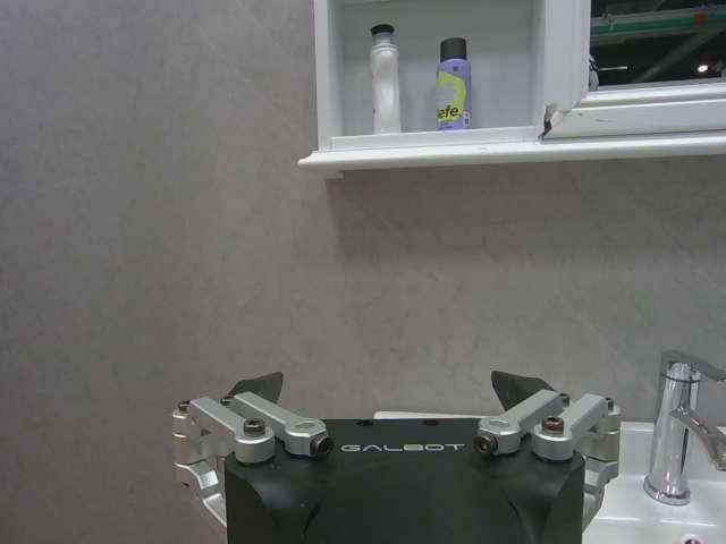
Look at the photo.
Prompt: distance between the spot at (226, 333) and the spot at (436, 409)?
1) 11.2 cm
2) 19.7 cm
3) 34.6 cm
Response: 3

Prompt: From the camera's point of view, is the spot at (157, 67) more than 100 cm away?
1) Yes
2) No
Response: 2

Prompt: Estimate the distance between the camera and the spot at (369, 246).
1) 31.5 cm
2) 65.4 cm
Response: 2

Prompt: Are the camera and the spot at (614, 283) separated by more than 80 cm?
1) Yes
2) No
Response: 2

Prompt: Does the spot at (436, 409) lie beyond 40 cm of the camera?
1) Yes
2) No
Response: 1

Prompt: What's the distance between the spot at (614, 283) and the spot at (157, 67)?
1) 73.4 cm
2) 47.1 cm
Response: 1

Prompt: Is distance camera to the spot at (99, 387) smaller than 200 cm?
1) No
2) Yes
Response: 2

